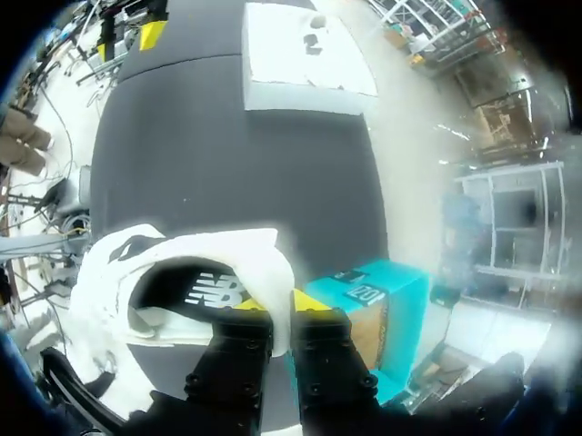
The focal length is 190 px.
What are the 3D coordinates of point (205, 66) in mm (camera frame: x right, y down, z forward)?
(-197, -383, 333)

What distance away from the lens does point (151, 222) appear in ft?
1.027

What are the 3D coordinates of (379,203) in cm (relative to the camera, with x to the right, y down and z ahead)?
(23.5, -4.3, 43.6)

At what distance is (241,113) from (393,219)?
0.508m

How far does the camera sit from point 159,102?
31.0cm

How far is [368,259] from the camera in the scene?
42.8cm

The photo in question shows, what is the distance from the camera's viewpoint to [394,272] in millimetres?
330

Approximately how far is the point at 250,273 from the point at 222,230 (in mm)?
271

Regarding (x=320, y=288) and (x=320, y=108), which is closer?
(x=320, y=288)

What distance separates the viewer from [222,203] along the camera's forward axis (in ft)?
1.147

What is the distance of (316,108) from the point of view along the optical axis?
0.386 m

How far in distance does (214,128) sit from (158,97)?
7.29 inches

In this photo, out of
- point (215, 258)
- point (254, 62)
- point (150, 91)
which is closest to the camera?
point (215, 258)

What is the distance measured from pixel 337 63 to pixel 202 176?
1.303 ft

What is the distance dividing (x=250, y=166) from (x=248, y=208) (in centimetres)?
8.2

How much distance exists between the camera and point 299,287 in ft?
1.256

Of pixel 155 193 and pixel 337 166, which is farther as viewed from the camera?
pixel 337 166

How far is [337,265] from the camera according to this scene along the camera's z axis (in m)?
0.407

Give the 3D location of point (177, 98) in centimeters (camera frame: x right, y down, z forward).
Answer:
(-24.4, -27.8, 32.1)

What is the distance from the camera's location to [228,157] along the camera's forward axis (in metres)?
0.352

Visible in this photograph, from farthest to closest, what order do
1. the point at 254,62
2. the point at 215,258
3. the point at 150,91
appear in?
1. the point at 150,91
2. the point at 254,62
3. the point at 215,258

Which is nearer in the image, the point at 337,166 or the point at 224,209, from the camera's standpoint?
the point at 224,209

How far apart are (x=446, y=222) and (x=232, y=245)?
72.4cm
